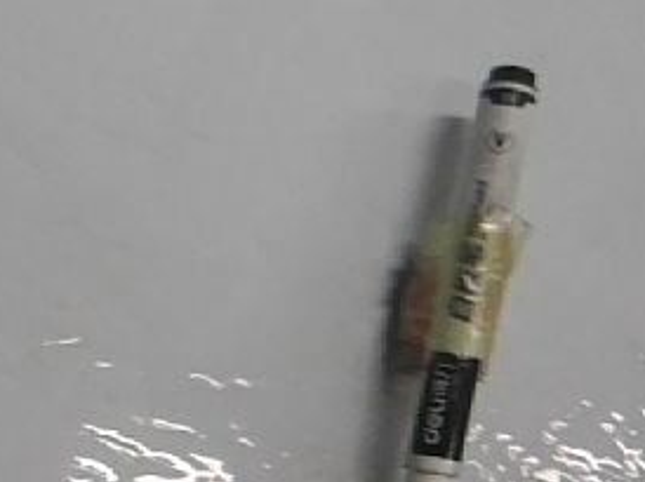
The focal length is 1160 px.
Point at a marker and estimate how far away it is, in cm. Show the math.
Position in the image: (469, 299)
Endpoints: (434, 311), (498, 323)
Span in the image = √((498 − 434)² + (323 − 311)²) = 65 px
Actual span ≈ 1.8 cm
Distance from the camera = focal length × actual span / span in the image = 1160 × 1.8 / 65 = 32.1 cm
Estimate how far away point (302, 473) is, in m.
0.319
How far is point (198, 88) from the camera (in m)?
0.306
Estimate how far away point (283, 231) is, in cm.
31.5
